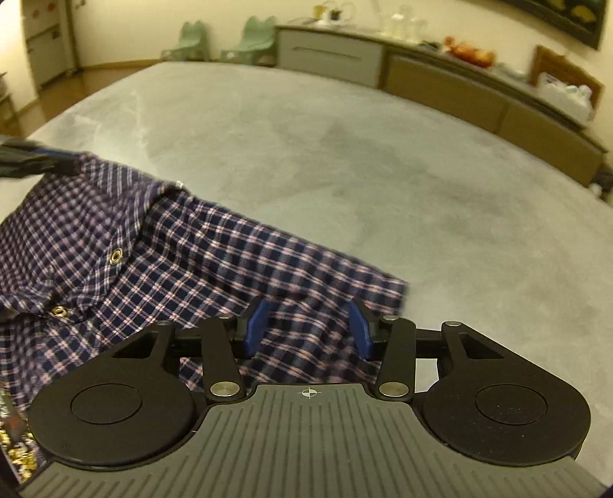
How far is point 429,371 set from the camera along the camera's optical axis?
0.180 metres

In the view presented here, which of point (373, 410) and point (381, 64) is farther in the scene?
point (381, 64)

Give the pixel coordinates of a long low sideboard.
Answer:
[441, 77]

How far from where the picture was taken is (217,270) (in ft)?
0.770

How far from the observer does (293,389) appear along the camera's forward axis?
6.1 cm

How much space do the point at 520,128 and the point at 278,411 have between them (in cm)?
144.7

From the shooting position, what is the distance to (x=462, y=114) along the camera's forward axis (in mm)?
1078

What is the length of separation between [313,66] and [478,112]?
88.2 cm

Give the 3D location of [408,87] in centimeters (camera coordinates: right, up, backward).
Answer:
(45.9, 78.8, -112.9)

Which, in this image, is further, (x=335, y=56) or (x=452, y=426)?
(x=335, y=56)

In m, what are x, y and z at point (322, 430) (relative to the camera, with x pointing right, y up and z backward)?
(0.002, -0.036, -0.050)

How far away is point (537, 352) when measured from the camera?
0.216 m

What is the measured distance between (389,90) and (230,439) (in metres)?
1.466

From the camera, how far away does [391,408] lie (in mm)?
54

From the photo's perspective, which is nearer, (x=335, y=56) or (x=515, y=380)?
(x=515, y=380)

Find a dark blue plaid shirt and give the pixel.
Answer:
[184,245]

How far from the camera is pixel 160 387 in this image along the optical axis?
0.056m

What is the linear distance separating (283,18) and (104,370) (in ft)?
6.769

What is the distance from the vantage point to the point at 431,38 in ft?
3.671
